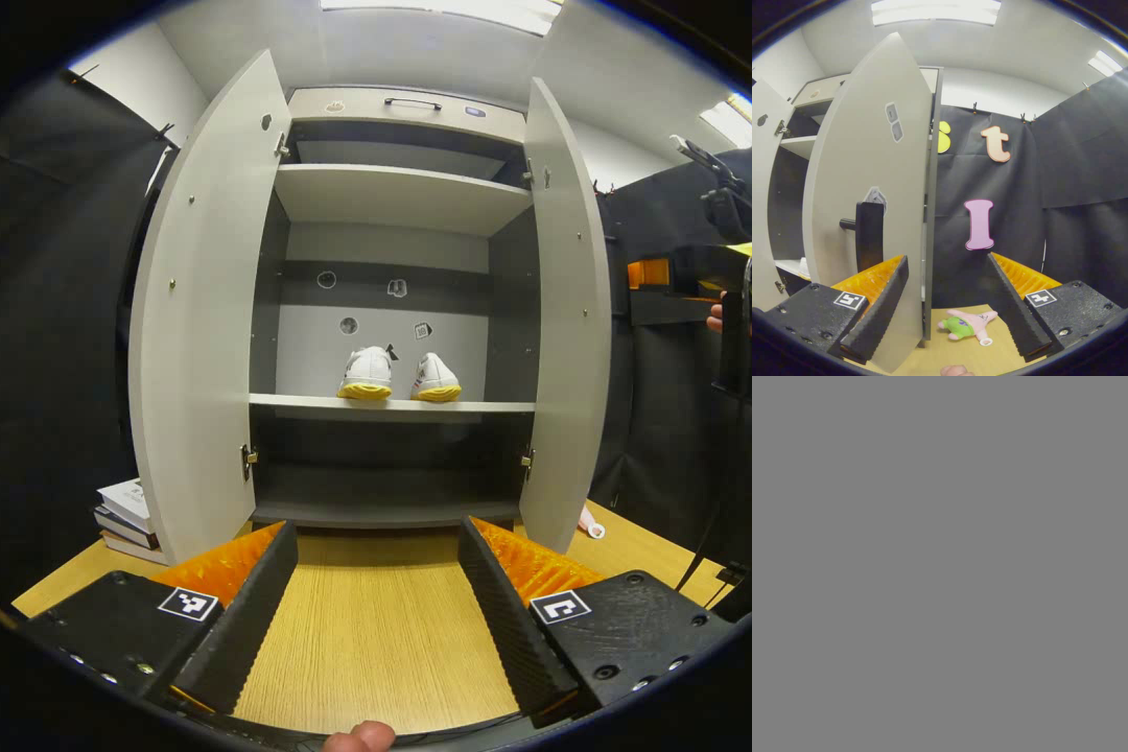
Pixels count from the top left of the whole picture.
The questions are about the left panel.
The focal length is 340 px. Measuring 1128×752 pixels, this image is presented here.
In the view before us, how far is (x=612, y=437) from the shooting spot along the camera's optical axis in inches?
40.57

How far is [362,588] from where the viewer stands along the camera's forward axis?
0.457 meters

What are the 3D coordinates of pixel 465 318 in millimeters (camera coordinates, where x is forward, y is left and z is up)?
(763, -211, 157)

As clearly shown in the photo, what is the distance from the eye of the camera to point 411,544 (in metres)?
0.601

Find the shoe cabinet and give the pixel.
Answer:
[394, 104]

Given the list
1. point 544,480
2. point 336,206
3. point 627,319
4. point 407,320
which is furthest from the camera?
point 627,319

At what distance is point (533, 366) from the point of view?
53.0 cm

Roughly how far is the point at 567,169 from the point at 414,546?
83.1cm

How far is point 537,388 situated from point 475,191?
0.417m

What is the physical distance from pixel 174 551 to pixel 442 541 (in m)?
0.539

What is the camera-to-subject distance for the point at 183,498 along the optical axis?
0.274 m

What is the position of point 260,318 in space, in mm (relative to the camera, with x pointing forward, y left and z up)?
(549, 201, 114)

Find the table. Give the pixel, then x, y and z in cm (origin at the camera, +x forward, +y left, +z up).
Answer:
(373, 627), at (35.8, 1.0, -41.9)

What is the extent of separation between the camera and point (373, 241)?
0.711 metres

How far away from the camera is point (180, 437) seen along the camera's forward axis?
0.284m

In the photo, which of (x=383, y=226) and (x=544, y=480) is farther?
(x=383, y=226)

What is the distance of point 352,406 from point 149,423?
0.962 ft

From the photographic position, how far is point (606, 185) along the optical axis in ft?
3.296

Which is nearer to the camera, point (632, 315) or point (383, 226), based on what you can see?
point (383, 226)
